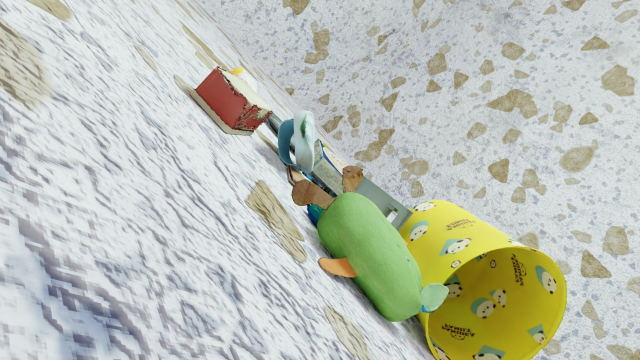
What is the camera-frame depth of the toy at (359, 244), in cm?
64.7
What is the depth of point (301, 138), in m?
0.859
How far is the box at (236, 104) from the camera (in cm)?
74.7
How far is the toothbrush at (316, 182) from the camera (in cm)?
97.6
